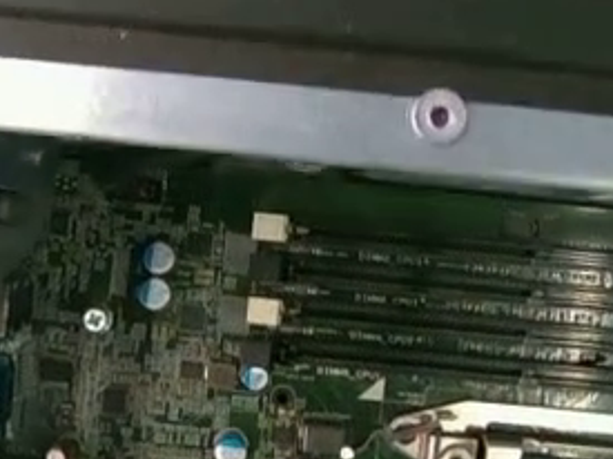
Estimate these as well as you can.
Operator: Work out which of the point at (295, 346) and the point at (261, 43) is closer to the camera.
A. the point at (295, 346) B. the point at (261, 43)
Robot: B.
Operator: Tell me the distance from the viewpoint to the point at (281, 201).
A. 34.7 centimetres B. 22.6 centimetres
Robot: B.
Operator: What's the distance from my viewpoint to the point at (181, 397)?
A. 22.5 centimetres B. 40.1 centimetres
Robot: A.
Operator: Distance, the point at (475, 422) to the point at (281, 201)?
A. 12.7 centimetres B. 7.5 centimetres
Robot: B.
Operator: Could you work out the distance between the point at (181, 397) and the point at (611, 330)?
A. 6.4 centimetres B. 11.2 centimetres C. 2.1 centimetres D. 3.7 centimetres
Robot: B.
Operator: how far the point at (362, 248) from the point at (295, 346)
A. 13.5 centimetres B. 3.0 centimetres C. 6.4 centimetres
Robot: B.
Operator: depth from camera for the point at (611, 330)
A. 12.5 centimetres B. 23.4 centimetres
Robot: B.
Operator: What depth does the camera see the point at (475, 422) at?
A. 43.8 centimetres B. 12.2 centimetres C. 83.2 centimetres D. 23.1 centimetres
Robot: D.
